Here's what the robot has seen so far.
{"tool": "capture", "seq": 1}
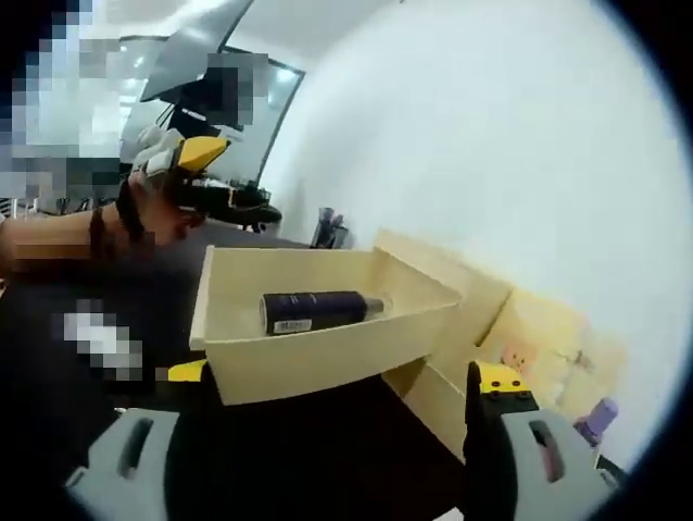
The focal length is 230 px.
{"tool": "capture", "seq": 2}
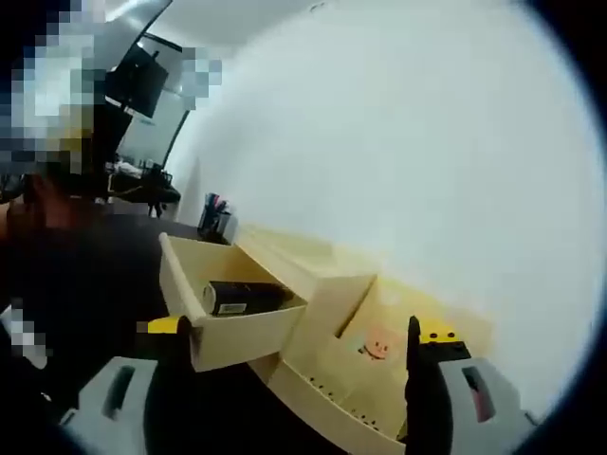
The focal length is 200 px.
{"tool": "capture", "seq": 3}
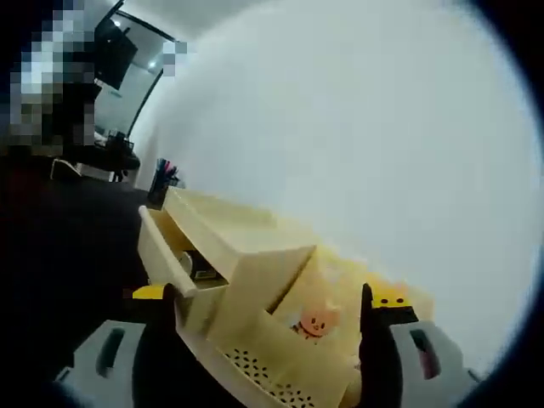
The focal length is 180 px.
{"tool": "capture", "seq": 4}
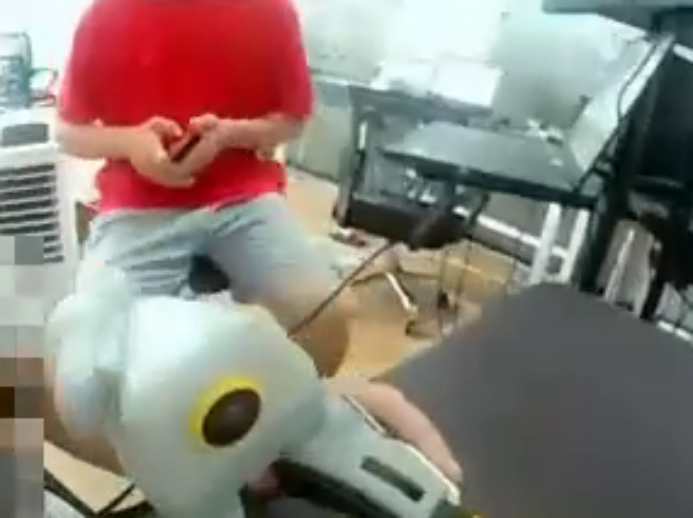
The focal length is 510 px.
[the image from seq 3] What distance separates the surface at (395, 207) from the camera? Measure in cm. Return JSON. {"value_cm": 23.0}
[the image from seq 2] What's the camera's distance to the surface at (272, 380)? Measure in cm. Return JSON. {"value_cm": 16.2}
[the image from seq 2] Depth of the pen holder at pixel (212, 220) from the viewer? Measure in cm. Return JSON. {"value_cm": 58.8}
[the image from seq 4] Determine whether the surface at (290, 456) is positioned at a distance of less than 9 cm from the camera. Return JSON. {"value": false}
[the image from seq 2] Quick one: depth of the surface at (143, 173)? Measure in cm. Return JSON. {"value_cm": 97.9}
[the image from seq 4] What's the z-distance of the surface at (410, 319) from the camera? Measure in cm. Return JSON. {"value_cm": 195.8}
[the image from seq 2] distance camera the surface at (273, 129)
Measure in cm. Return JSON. {"value_cm": 59.7}
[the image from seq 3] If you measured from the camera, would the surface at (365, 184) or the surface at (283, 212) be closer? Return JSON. {"value": "surface at (365, 184)"}
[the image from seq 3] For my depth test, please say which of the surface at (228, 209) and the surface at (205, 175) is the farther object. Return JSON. {"value": "surface at (205, 175)"}
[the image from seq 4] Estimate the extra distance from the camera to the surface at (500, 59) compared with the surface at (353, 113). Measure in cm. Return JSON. {"value_cm": 53.2}
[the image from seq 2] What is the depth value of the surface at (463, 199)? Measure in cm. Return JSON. {"value_cm": 24.2}
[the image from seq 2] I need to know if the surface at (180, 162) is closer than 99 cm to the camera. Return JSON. {"value": false}
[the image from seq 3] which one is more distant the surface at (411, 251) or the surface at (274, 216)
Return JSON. {"value": "surface at (274, 216)"}
